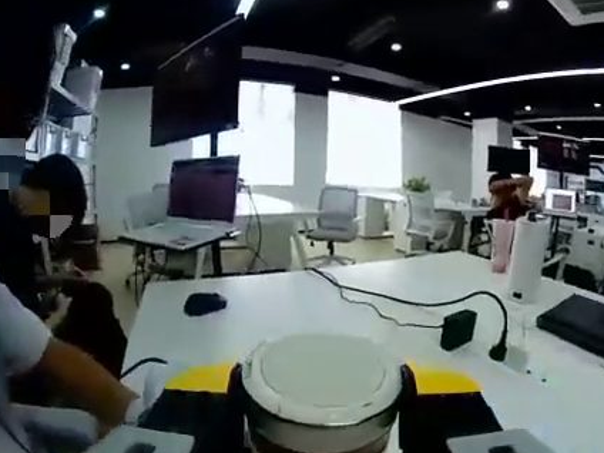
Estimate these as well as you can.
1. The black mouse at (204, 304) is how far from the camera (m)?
0.61 m
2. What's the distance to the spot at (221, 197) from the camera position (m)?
0.97 m
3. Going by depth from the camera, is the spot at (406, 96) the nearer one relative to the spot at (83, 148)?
no
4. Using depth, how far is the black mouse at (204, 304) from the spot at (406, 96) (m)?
5.83 m
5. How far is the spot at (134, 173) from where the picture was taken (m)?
4.10 m
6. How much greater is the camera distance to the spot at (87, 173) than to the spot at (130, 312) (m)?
0.83 m
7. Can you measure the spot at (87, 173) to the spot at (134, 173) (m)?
1.12 m
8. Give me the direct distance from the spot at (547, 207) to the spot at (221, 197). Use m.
2.87 m
